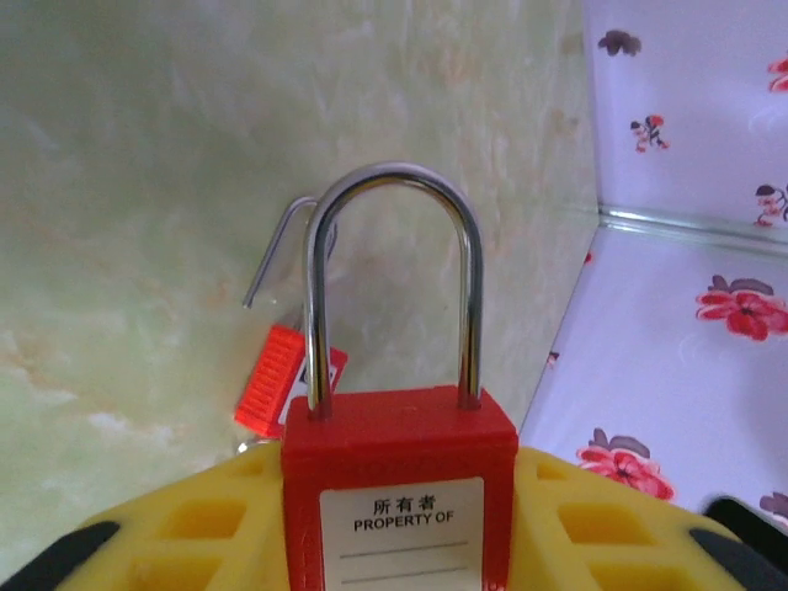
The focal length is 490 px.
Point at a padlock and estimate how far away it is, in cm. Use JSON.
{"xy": [400, 480], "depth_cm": 7.5}
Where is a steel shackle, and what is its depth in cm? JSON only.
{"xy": [387, 172], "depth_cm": 7.6}
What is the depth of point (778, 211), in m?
0.62
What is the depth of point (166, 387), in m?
0.18
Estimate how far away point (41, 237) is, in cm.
13.3
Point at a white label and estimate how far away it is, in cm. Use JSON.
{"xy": [409, 536], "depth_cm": 7.9}
